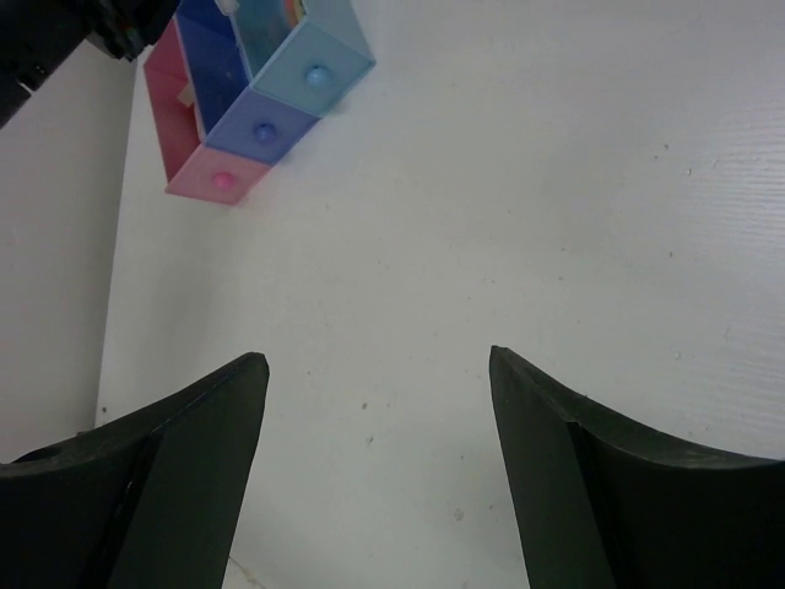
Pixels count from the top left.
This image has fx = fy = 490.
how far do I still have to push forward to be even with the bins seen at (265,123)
0.305 m

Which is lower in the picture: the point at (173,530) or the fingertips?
the point at (173,530)

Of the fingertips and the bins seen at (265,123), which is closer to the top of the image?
the bins seen at (265,123)

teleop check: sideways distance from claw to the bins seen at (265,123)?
0.106 m to the left

